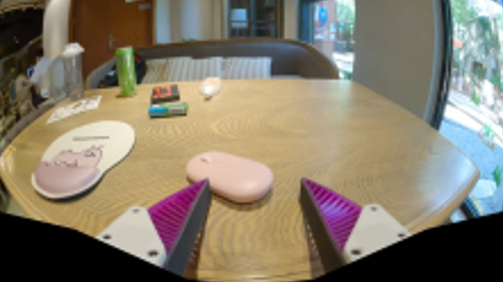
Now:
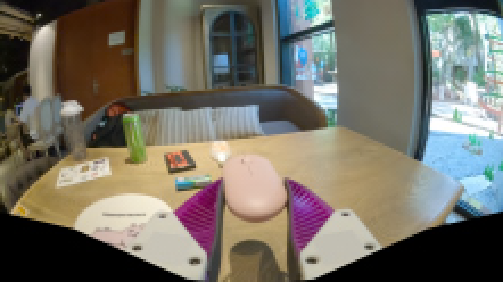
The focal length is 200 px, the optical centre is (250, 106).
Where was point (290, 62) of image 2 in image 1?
[310, 21]
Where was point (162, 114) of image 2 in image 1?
[172, 63]
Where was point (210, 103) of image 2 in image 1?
[221, 53]
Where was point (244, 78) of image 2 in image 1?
[263, 34]
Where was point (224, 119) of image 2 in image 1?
[233, 68]
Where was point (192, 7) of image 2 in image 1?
out of view
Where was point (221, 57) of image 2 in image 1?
[240, 12]
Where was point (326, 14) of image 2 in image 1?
out of view
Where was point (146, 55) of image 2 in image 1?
[164, 10]
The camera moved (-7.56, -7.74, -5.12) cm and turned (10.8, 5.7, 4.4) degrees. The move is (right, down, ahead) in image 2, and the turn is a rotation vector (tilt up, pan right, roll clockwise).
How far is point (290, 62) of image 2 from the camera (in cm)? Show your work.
In image 1: (310, 21)
Lens distortion: too large to triangulate
Depth ≈ 245.7 cm
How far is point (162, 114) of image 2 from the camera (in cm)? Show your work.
In image 1: (172, 63)
Lens distortion: too large to triangulate
Depth ≈ 141.0 cm
